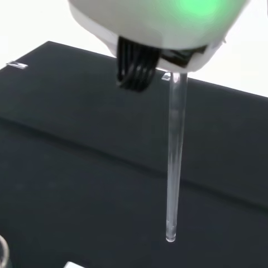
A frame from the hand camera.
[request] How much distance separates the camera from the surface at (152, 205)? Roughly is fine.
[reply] roughly 53 cm
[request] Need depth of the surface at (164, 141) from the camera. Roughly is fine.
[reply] roughly 65 cm
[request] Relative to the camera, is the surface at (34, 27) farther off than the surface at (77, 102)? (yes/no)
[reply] yes
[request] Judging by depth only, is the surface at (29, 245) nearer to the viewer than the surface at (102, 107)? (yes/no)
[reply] yes
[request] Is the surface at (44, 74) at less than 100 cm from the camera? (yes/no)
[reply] yes
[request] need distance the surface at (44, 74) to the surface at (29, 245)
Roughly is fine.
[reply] roughly 46 cm
